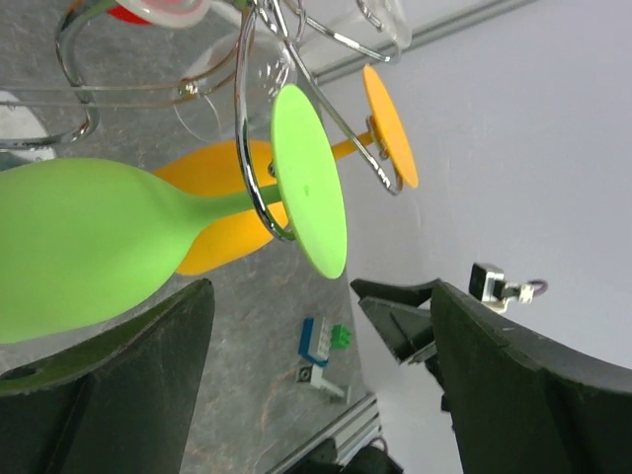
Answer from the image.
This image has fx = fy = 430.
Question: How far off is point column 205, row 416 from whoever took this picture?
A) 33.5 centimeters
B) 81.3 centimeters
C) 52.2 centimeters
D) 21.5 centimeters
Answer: C

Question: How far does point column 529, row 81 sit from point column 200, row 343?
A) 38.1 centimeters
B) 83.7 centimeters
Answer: B

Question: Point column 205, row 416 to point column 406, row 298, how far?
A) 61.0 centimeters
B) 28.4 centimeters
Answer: B

